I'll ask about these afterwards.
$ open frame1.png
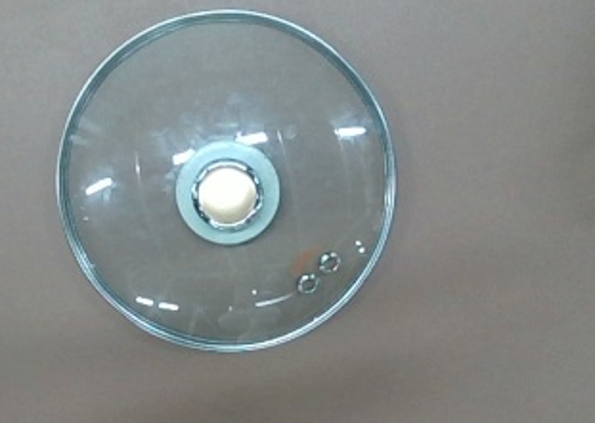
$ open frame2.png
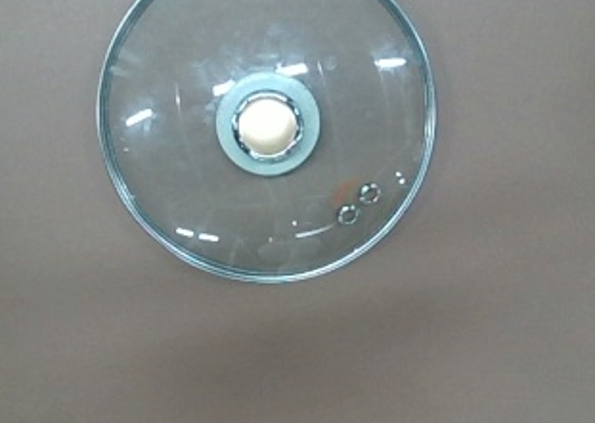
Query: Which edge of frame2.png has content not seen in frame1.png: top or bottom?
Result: bottom
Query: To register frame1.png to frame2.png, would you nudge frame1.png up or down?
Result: up
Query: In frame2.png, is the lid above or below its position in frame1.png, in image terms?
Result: above
